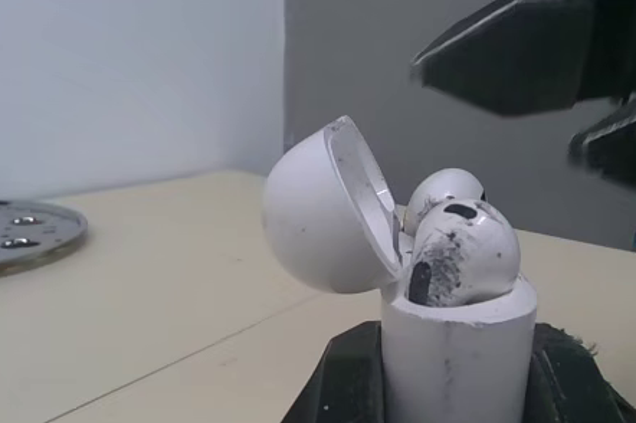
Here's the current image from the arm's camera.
### How far off is the lid at (330,206) from whoever took this picture?
Around 7.1 cm.

### need width of the lid at (330,206)
It measures about 1.8 cm.

